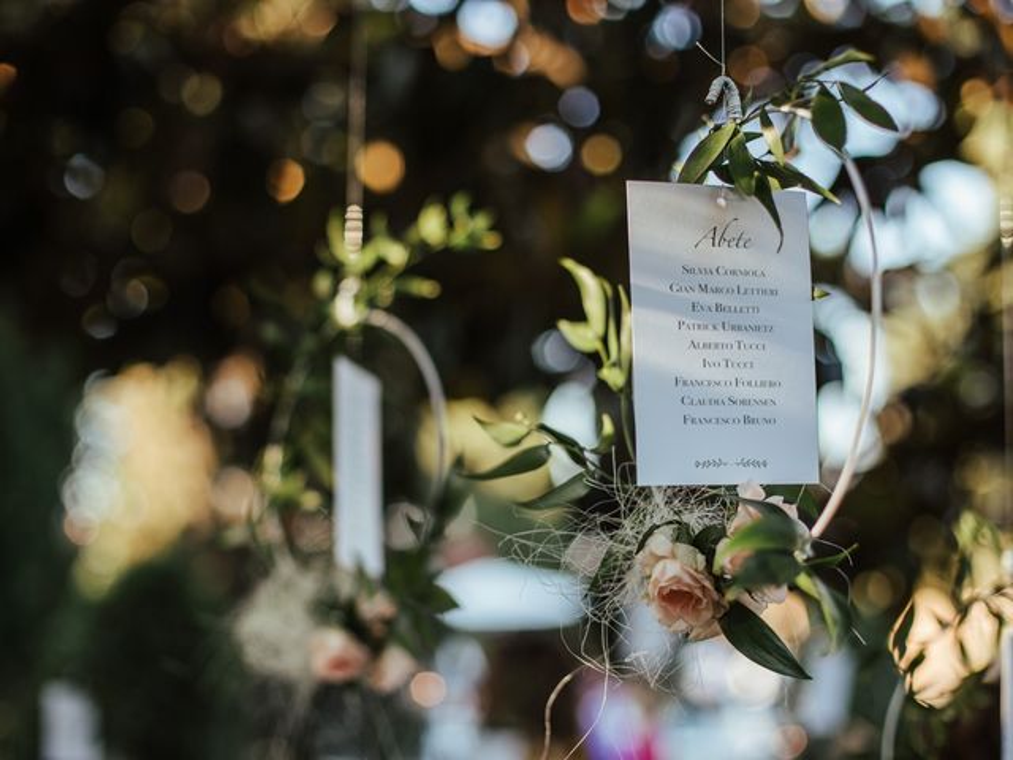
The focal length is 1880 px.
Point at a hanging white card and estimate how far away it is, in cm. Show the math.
Location: (719, 338)
Edges: (706, 189), (735, 483)
Apparent size = √((735 - 706)² + (483 - 189)²) = 295 px
Physical size ≈ 15.9 cm
Distance from the camera = focal length · physical size / apparent size = 1880 · 15.9 / 295 = 101.3 cm
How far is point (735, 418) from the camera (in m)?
1.01
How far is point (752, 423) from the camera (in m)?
1.01
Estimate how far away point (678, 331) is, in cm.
101.1
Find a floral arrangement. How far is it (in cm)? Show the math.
Location: (697, 526)
Edges: (640, 668), (758, 103)
Apparent size = √((758 - 640)² + (668 - 103)²) = 577 px
Physical size ≈ 31.1 cm
Distance from the camera = focal length · physical size / apparent size = 1880 · 31.1 / 577 = 101.3 cm
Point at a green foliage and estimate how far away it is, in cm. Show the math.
Location: (781, 141)
Edges: (679, 181), (871, 60)
Apparent size = √((871 - 679)² + (181 - 60)²) = 227 px
Physical size ≈ 12.2 cm
Distance from the camera = focal length · physical size / apparent size = 1880 · 12.2 / 227 = 101.0 cm
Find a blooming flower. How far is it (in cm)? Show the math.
Location: (681, 588)
Edges: (651, 535), (709, 637)
Apparent size = √((709 - 651)² + (637 - 535)²) = 117 px
Physical size ≈ 6.1 cm
Distance from the camera = focal length · physical size / apparent size = 1880 · 6.1 / 117 = 98.0 cm
